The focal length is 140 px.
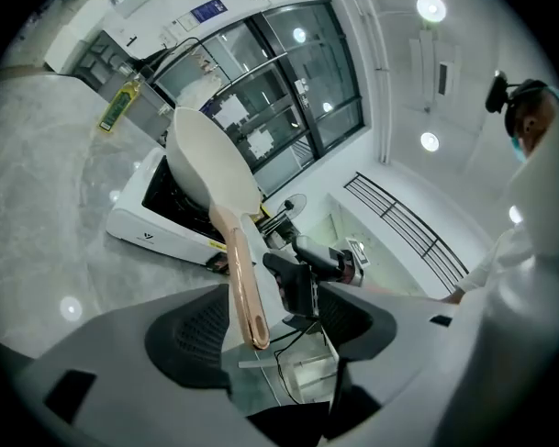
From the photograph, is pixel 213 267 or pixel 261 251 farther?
pixel 261 251

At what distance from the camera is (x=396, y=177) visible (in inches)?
138.66

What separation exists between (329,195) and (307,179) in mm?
1262

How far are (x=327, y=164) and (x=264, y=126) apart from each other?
6.476ft

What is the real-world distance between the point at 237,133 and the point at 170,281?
2864mm

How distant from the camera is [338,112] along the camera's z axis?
2875 mm

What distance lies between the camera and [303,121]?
8.851 feet

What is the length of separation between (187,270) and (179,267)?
20mm

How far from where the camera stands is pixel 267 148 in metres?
2.812

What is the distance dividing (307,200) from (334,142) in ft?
6.250

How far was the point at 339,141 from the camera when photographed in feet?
11.475

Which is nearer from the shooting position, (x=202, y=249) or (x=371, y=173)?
(x=202, y=249)

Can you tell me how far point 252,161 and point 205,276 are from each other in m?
3.021

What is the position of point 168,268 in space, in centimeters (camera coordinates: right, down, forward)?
(-21.3, 8.9, 21.7)

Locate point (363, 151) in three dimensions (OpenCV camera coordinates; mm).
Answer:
(2657, -2249, 3697)

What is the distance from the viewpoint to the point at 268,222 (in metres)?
3.258

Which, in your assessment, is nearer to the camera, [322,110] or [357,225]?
[322,110]

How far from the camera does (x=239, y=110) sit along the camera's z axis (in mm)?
2026

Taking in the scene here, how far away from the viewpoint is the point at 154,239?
18.1 centimetres

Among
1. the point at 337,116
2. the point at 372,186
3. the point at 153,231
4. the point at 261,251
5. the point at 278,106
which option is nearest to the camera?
the point at 153,231

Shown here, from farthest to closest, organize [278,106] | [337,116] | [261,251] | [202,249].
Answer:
[337,116] → [278,106] → [261,251] → [202,249]

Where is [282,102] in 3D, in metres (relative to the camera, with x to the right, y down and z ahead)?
(0.066, -2.426, 2.220)

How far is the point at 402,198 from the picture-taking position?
125.28 inches
